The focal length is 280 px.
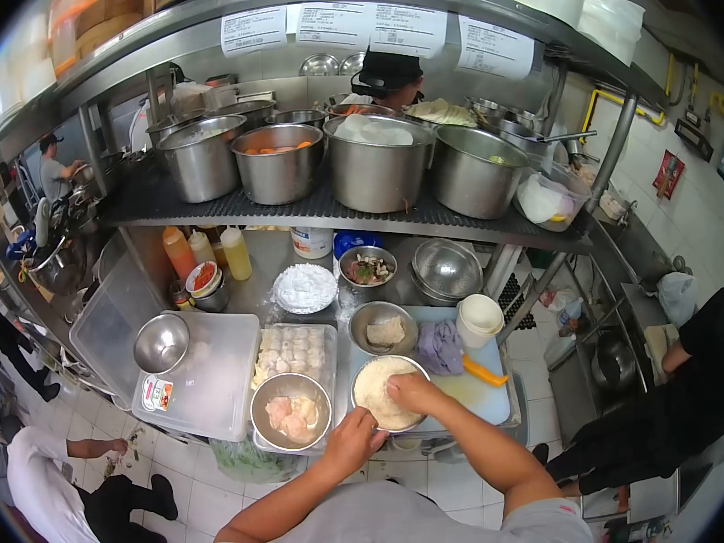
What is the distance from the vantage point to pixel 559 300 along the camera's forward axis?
177.4 cm

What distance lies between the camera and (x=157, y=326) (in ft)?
1.640

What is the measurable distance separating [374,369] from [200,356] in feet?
1.300

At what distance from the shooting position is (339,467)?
345mm

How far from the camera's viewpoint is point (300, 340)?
0.623 metres

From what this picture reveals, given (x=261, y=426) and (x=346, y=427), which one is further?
(x=261, y=426)

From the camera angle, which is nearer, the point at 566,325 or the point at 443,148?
the point at 443,148

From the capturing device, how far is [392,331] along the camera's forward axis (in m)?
0.664

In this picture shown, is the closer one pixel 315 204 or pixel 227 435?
pixel 315 204

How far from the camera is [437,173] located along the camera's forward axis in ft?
1.297

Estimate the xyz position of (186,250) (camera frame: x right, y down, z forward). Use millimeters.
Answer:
(-520, -63, 706)

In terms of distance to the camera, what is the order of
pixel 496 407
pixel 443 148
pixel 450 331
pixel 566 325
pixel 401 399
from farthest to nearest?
pixel 566 325 > pixel 450 331 > pixel 496 407 > pixel 401 399 > pixel 443 148

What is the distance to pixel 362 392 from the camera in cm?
48.1

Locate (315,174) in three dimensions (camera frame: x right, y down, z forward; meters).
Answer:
(-0.071, -0.149, 0.405)

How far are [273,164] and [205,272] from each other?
1.628 ft

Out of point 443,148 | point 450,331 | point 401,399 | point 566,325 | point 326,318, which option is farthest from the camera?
point 566,325

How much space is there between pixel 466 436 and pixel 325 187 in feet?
1.460

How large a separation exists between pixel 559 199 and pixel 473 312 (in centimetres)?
41.1

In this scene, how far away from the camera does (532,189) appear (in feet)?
1.224

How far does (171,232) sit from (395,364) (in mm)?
681

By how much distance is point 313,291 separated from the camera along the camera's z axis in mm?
749

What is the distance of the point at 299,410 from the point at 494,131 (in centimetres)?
66.7

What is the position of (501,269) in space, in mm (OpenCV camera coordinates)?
(433, -6, 788)
